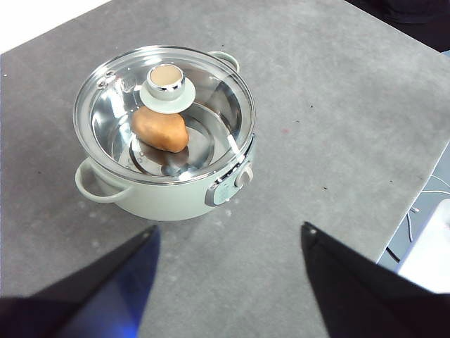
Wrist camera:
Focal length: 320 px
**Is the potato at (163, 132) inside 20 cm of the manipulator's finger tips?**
no

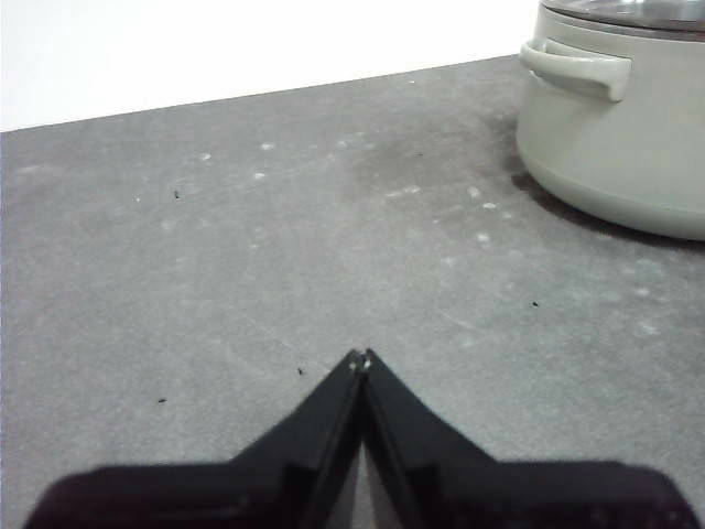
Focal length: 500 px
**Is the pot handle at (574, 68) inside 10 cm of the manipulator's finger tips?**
no

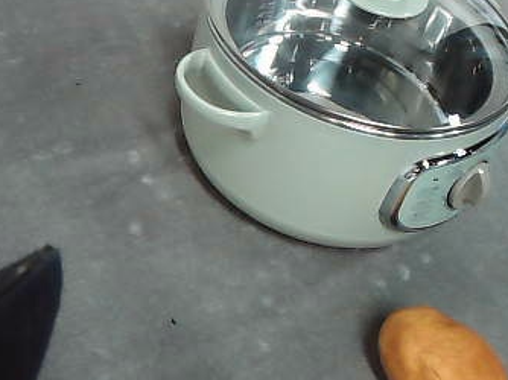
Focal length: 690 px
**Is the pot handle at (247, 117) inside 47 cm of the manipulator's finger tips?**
yes

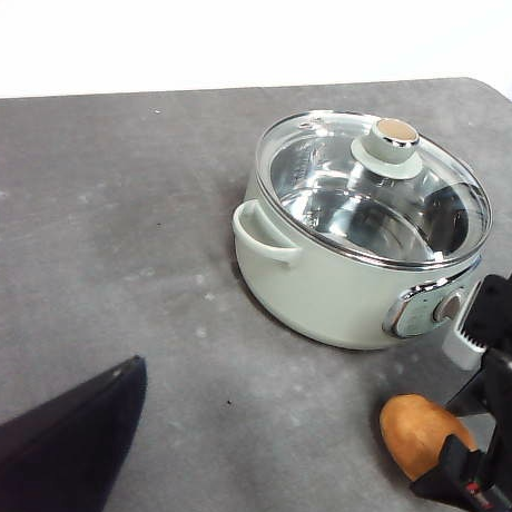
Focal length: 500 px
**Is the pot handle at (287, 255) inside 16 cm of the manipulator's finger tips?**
no

